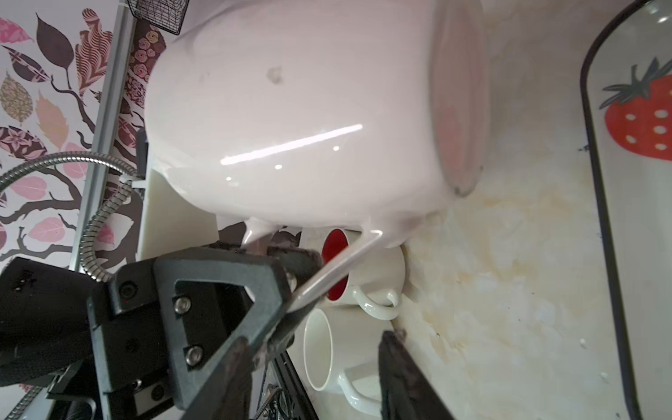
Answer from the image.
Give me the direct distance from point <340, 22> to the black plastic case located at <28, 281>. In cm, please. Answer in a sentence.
It's about 22.0 cm.
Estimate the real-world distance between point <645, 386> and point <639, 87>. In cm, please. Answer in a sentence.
It comes to 16.7 cm.
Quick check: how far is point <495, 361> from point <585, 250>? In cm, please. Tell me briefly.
About 11.1 cm, straight-line.
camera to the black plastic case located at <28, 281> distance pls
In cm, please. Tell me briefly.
Estimated at 16.6 cm.
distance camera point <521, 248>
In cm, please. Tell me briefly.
Roughly 26.4 cm from the viewpoint.
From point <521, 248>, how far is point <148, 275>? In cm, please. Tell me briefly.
About 27.0 cm.
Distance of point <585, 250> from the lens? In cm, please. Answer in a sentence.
The camera is 22.6 cm from point <585, 250>.
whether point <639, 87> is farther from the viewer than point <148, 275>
yep
